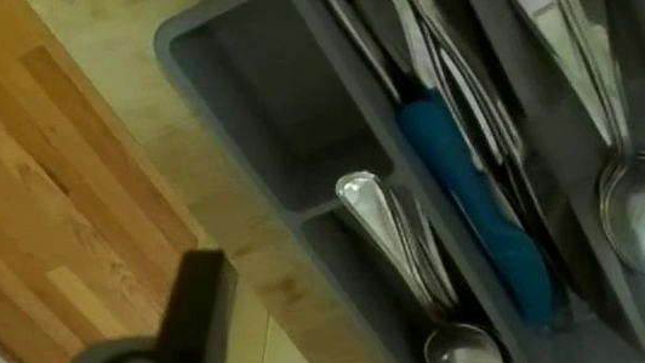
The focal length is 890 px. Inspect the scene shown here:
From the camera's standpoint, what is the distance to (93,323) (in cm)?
190.2

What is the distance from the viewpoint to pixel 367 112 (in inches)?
15.87

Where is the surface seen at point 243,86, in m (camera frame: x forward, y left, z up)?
(0.441, 0.040, 0.047)

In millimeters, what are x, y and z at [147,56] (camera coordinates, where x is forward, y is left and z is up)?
(441, 88, 62)

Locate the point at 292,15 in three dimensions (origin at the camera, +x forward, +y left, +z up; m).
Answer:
(0.421, 0.014, 0.079)

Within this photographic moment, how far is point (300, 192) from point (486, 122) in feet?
0.323

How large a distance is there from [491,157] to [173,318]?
337mm

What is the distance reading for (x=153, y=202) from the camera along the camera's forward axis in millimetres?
1687

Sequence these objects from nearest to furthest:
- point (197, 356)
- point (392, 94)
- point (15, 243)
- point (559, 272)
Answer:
point (197, 356) → point (392, 94) → point (559, 272) → point (15, 243)

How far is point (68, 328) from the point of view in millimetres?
1919

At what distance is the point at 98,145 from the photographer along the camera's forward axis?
160.7 cm

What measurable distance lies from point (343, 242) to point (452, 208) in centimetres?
6.2

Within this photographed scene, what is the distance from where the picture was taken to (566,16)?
0.408 metres

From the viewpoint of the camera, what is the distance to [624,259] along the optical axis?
0.464 metres

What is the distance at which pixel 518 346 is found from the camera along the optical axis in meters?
0.497

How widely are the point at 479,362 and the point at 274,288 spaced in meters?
0.128

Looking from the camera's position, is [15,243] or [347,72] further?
[15,243]

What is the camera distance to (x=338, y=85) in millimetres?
445

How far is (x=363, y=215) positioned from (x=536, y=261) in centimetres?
10.6

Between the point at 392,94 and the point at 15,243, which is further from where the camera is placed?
the point at 15,243

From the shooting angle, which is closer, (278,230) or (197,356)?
(197,356)

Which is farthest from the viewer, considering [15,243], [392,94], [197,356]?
[15,243]

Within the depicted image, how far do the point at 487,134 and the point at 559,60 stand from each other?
4.9 cm
